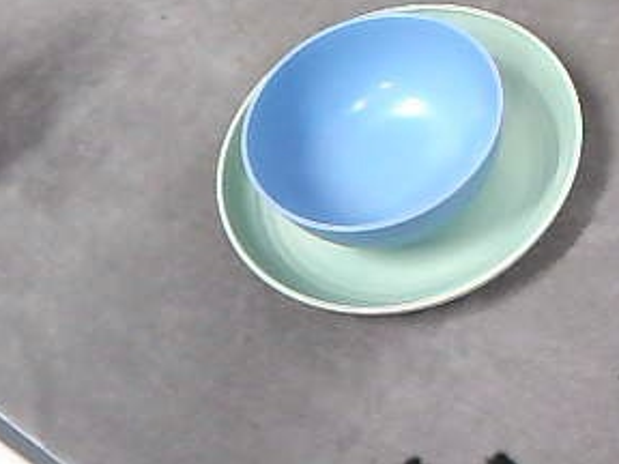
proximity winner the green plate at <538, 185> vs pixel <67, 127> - the green plate at <538, 185>
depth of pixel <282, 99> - 517 mm
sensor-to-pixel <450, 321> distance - 475 mm
